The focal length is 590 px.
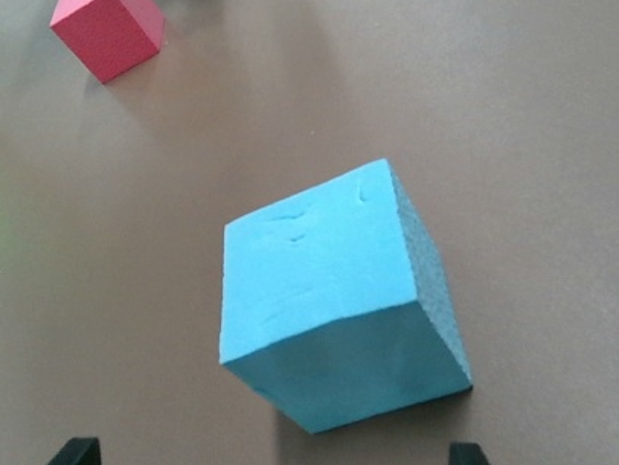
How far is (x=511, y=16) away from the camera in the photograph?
0.30 m

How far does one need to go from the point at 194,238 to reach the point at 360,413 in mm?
147

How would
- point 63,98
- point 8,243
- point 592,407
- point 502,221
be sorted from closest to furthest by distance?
point 592,407, point 502,221, point 8,243, point 63,98

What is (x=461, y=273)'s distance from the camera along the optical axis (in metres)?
0.23

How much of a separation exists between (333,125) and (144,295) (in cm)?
13.3

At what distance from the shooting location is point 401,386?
7.56 inches

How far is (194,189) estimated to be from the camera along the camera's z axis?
1.118 feet

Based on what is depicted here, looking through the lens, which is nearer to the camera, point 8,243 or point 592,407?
point 592,407

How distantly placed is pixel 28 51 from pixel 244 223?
0.55 metres

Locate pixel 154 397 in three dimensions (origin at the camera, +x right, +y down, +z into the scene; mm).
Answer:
(-68, 73, 260)

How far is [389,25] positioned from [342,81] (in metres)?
0.05

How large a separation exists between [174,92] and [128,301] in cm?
17.8

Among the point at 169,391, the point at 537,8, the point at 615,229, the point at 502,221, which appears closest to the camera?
the point at 615,229

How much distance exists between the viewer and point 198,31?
468 mm

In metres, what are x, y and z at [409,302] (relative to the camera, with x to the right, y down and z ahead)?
(0.027, 0.019, 0.159)

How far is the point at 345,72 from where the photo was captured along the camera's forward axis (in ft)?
1.12

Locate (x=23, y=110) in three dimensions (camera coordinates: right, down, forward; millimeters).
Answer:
(-259, -111, 539)

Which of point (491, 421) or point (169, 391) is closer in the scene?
point (491, 421)

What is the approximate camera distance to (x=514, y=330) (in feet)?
0.66

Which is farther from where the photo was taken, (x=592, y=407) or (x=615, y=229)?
(x=615, y=229)

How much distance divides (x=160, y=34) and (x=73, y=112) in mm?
96

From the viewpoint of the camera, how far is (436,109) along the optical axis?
0.29 m

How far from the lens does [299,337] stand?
16.9 cm
